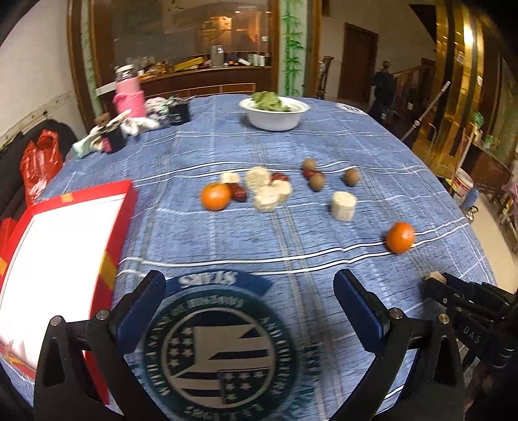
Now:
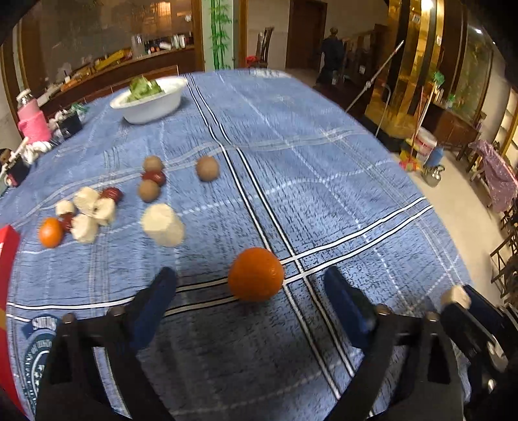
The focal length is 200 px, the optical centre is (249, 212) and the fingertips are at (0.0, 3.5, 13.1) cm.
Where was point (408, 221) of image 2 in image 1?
[457, 228]
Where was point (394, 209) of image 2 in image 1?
[449, 220]
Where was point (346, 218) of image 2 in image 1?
[427, 220]
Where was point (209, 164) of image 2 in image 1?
[355, 175]
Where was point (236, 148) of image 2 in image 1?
[360, 168]
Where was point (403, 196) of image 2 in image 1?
[454, 214]
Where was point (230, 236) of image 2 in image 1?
[376, 220]
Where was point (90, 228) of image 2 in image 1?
[277, 199]
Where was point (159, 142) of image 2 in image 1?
[303, 149]
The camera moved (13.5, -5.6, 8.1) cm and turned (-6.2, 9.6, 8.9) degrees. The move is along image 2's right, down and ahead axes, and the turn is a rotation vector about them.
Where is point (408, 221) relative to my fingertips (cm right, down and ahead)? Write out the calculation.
Match in image 1: (457, 228)
Lens distortion: too large to triangulate
Depth ≈ 15.9 cm
Right of the camera ≈ 16.6 cm
Down from the camera ≈ 1.0 cm
From the fingertips = (right, down, depth) − fingertips = (16.6, 1.0, 15.9) − (0.0, 3.5, 13.1) = (16.6, -2.5, 2.8) cm
Between the fingers? no
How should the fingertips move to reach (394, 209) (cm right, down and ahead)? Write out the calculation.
Match in image 1: (449, 220)
Lens distortion: too large to triangulate
Depth ≈ 17.0 cm
Right of the camera ≈ 15.3 cm
Down from the camera ≈ -0.3 cm
From the fingertips = (right, down, depth) − fingertips = (15.3, -0.3, 17.0) − (0.0, 3.5, 13.1) = (15.3, -3.8, 3.9) cm
Between the fingers? no
